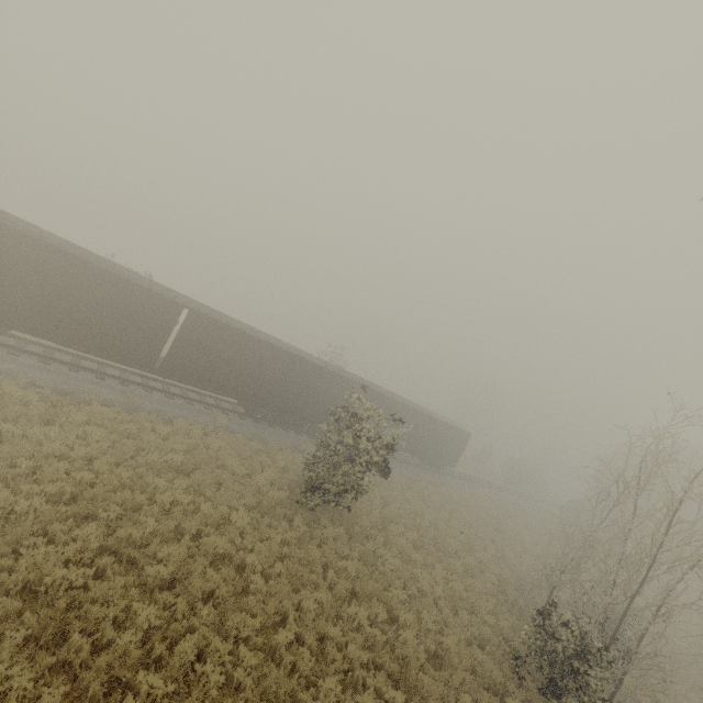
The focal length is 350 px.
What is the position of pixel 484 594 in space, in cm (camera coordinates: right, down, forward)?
(588, 1072, 1548)

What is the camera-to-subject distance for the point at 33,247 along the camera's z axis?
523 inches

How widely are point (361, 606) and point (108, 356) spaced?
14.2 m

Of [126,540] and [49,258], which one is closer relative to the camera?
[126,540]

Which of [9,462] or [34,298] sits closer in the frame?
[9,462]

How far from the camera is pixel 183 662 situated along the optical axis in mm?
6762

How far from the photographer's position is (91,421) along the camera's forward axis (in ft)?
43.4

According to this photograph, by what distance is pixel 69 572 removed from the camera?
6.95 meters

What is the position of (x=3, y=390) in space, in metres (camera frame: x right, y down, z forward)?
(-11.86, 1.33, 11.99)

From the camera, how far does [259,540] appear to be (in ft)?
38.6

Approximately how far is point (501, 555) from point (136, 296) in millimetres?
23862

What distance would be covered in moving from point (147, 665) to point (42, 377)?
1233 cm

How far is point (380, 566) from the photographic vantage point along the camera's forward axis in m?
13.7

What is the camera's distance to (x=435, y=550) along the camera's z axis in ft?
54.1

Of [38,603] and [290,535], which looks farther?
[290,535]

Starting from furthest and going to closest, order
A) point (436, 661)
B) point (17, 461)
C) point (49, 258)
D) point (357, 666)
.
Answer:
point (49, 258), point (436, 661), point (17, 461), point (357, 666)

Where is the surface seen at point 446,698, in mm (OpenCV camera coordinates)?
(2414, 8804, 8930)

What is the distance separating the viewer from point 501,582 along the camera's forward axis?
16.9m

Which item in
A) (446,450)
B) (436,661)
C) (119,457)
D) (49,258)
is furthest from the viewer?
(446,450)

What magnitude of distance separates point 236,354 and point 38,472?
10.1 m

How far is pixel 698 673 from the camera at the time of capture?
18.3 meters

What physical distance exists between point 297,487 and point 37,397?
10.4 metres
